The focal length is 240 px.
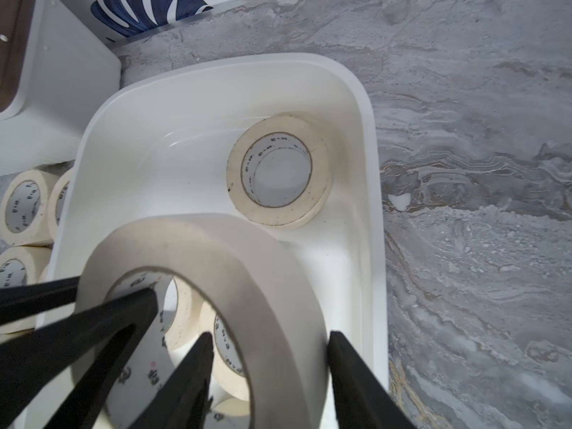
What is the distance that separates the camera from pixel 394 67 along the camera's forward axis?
11.56 inches

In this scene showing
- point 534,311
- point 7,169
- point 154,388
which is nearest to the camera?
point 154,388

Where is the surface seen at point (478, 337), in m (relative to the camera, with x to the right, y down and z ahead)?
(0.172, 0.103, 0.228)

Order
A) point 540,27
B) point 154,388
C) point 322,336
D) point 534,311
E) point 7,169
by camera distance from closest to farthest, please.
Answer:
point 322,336
point 154,388
point 534,311
point 540,27
point 7,169

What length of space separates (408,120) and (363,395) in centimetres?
28.1

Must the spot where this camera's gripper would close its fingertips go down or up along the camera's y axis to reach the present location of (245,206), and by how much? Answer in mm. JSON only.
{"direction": "up", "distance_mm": 57}

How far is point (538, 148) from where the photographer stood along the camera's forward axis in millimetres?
244

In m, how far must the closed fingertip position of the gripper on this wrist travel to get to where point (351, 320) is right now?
0.17

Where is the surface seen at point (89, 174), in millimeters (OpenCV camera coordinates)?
(-239, -46, 278)

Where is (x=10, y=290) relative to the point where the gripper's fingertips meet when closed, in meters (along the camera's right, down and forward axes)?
(-0.114, -0.018, 0.002)

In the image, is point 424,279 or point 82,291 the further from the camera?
point 424,279

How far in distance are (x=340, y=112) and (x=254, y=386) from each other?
0.23 m

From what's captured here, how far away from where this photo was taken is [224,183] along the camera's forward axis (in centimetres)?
31.8

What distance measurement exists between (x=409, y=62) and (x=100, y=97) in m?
0.44

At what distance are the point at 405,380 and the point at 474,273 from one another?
0.11 m

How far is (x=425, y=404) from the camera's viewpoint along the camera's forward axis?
228 mm

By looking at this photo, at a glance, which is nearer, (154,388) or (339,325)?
(154,388)

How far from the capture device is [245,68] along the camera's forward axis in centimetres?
24.2

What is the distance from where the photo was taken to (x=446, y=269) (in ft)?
0.80

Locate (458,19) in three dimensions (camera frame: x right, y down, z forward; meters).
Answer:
(0.200, -0.212, 0.288)

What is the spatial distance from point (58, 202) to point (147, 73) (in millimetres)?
242

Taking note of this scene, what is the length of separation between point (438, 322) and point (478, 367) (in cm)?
4.2

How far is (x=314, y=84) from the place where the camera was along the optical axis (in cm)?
23.8

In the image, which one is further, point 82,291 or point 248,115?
point 248,115

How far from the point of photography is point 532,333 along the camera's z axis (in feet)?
0.72

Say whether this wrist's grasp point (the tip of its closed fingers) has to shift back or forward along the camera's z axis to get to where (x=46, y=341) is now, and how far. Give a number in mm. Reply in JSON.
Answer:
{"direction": "back", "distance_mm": 34}

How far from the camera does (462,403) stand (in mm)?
222
